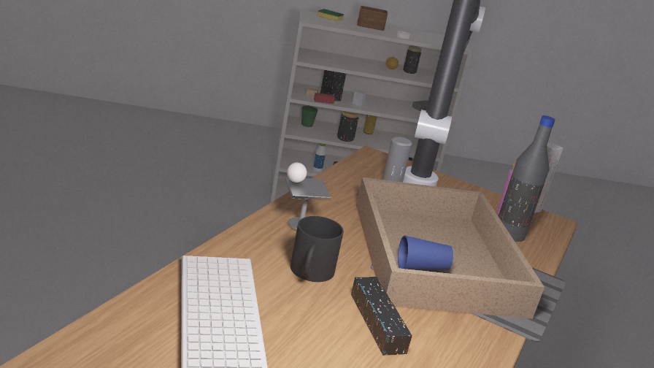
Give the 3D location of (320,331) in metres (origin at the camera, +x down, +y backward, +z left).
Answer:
(0.254, -1.167, 0.012)

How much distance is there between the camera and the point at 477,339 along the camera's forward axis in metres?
1.228

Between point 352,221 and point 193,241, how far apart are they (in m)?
1.507

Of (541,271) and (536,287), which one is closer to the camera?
(536,287)

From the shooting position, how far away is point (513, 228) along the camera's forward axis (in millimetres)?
1594

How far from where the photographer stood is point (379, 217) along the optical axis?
55.95 inches

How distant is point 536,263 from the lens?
152.9cm

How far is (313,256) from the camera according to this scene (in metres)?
1.277

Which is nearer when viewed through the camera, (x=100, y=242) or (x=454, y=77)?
(x=454, y=77)

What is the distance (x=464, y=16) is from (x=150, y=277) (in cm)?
96.6

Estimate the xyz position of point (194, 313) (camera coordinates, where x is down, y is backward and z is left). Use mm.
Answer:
(215, -1122, 220)

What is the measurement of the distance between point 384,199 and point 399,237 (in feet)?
0.434

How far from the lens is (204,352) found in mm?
1041

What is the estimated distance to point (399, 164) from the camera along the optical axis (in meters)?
1.704

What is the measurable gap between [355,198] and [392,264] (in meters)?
0.422

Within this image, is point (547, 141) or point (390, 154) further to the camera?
point (390, 154)

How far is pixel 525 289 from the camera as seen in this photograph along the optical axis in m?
1.283
